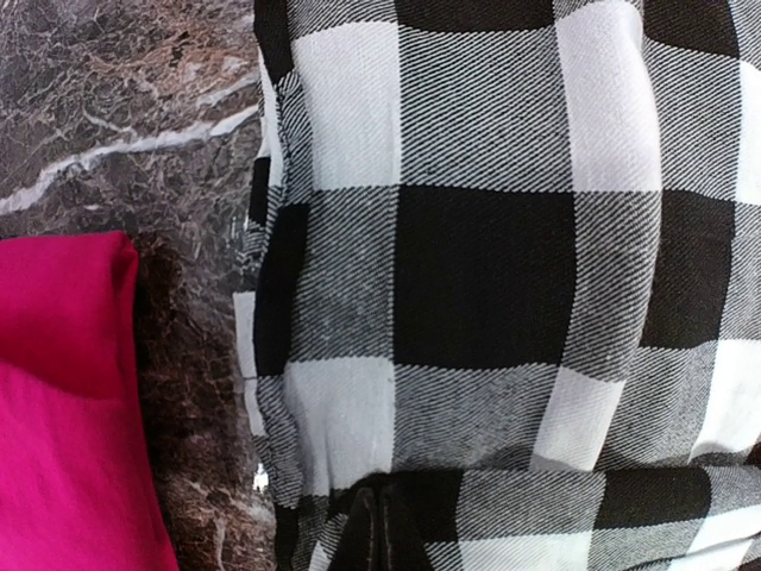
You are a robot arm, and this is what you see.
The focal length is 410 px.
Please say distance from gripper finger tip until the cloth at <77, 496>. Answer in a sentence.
The gap between the jaw tips and the cloth at <77, 496> is about 7.3 cm.
